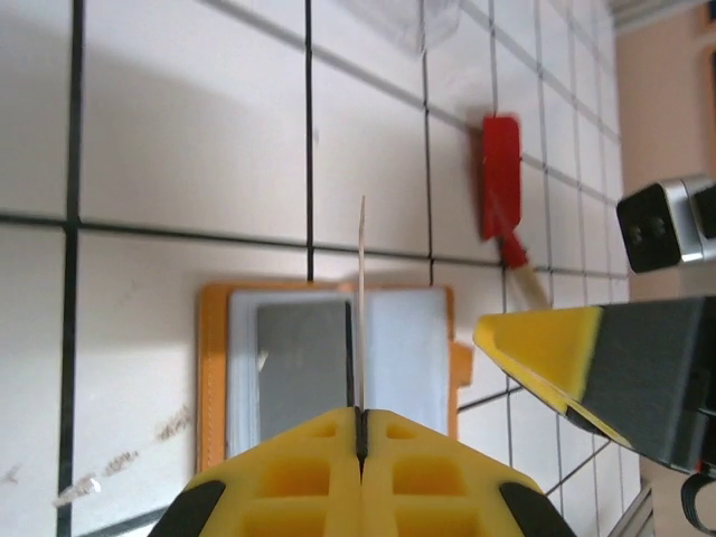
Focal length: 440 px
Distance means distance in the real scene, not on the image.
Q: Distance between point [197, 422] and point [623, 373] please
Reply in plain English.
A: The estimated distance from point [623, 373] to point [197, 422] is 6.2 in.
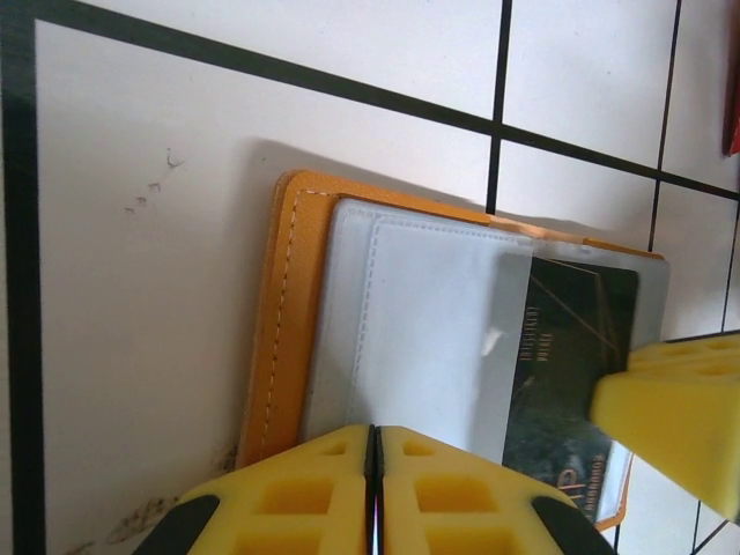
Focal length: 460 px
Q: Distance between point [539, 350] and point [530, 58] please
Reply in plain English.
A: The estimated distance from point [530, 58] to point [539, 350] is 3.1 in.
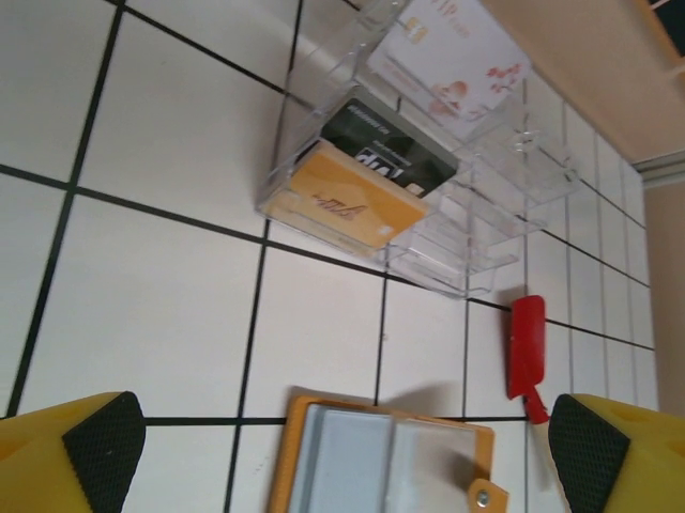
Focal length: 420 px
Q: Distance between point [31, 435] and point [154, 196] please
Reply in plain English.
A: The estimated distance from point [154, 196] to point [31, 435] is 6.3 in.
